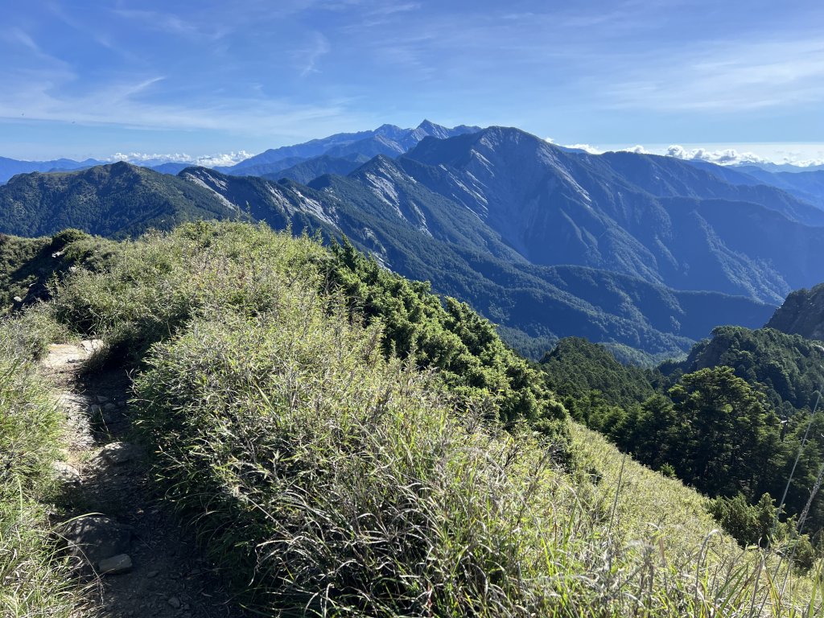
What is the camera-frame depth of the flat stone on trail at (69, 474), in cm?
466.0
